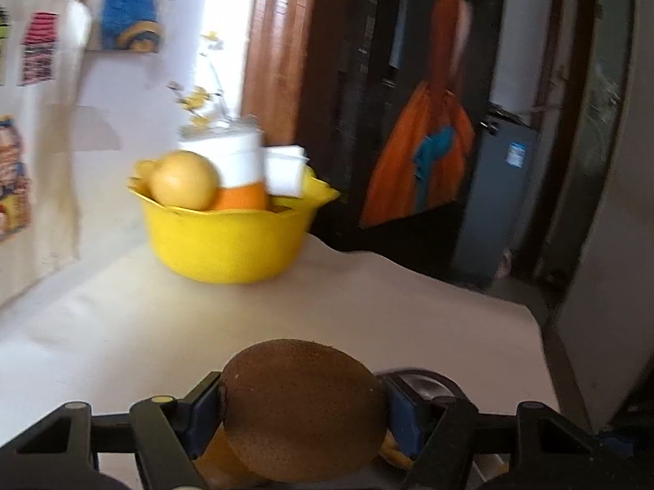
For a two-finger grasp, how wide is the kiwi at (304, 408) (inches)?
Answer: 2.1
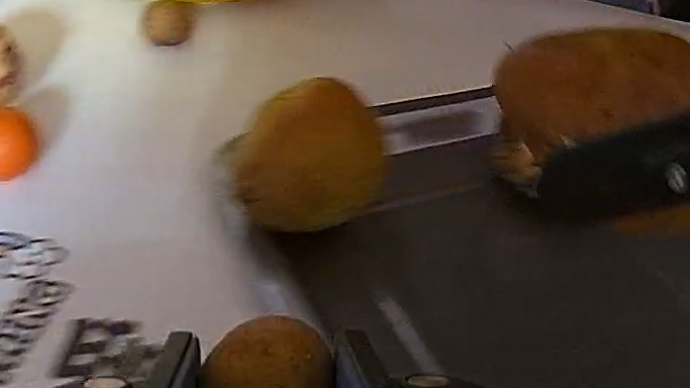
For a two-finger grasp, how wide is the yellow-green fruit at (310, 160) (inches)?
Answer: 2.2
